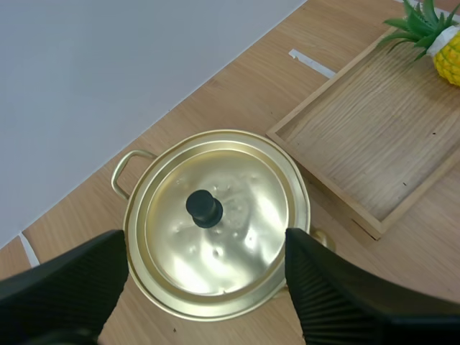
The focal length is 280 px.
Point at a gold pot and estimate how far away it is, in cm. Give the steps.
Pixel: (206, 247)
Opposite edges: (199, 133), (246, 312)
Span in pixels = √((246 - 199)² + (312 - 133)²) = 185 px
True span ≈ 16.7 cm
Distance from the camera = focal length · true span / span in pixels = 280 · 16.7 / 185 = 25.3 cm
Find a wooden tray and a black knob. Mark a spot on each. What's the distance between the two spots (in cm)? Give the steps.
Wooden tray: at (372, 138), depth ≈ 30.8 cm
Black knob: at (205, 208), depth ≈ 21.9 cm
Gap in the image plane ≈ 18.8 cm
Depth gap = 30.8 - 21.9 = 8.9 cm
Total distance = √(gap in the image plane² + depth gap²) = √(18.8² + 8.9²) = 20.8 cm
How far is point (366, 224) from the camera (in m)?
0.264
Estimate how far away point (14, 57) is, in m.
0.248
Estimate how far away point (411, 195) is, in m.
0.259
